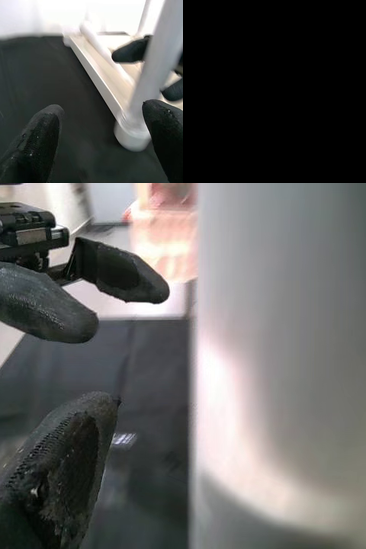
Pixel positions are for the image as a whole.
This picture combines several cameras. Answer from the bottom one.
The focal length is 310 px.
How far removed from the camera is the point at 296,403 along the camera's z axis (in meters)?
0.063

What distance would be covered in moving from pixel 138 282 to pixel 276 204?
0.136 meters

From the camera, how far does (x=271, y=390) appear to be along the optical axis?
62 millimetres

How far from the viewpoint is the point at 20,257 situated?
0.521ft

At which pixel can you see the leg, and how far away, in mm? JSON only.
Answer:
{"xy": [308, 367], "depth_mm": 58}

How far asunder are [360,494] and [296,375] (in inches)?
1.37

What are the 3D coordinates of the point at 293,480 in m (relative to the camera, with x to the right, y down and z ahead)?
(0.027, 0.027, 0.074)

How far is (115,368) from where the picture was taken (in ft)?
1.156

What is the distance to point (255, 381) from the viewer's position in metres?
0.062

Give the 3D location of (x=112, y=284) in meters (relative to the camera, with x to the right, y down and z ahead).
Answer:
(-0.044, -0.051, 0.193)

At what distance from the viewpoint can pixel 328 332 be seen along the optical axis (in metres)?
0.057

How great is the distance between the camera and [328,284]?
55 mm

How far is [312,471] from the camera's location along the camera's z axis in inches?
2.79

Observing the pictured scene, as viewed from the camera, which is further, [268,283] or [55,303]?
[55,303]

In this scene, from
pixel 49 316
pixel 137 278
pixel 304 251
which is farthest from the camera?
pixel 137 278

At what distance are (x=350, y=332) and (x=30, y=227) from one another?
167 mm

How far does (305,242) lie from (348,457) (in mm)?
47

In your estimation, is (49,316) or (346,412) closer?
(346,412)
